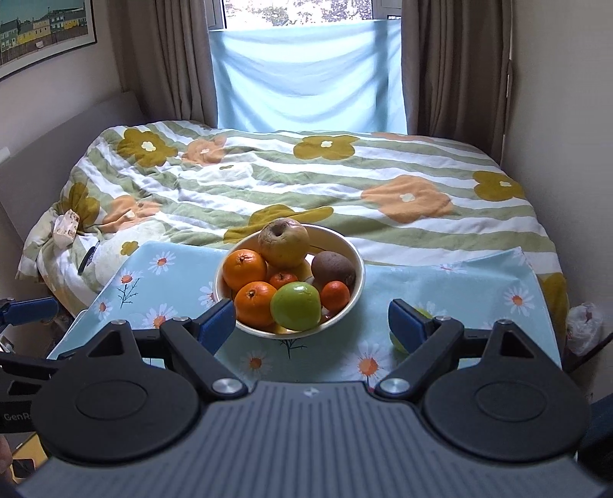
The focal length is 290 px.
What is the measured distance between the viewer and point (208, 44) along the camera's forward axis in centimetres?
127.9

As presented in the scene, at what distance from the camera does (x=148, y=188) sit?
1038 mm

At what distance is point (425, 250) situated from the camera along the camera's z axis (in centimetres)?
67.3

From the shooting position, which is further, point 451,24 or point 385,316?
point 451,24

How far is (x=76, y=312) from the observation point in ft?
2.246

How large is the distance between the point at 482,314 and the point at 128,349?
38.5 cm

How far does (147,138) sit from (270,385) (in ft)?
4.894

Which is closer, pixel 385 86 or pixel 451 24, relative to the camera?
pixel 451 24

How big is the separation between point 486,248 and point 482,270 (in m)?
0.297

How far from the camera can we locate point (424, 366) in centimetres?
6.5

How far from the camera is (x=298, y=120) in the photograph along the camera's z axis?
5.142 feet

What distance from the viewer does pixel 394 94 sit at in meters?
1.390

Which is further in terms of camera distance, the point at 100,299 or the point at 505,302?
the point at 100,299

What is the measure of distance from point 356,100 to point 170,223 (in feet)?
3.825

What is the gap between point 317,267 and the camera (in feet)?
1.221

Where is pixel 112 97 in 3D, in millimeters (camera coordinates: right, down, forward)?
(-1144, -804, 1214)

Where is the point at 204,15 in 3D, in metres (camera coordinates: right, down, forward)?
(-0.583, -1.220, 1.144)

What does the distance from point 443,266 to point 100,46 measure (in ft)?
6.506

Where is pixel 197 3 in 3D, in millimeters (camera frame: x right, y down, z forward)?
(-608, -1260, 1059)

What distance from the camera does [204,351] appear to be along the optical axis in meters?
0.073

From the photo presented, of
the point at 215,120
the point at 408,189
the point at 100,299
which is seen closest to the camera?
the point at 100,299

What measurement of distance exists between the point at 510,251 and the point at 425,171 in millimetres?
646

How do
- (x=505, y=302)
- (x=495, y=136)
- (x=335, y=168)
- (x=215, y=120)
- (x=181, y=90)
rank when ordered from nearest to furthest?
(x=505, y=302) < (x=335, y=168) < (x=495, y=136) < (x=181, y=90) < (x=215, y=120)
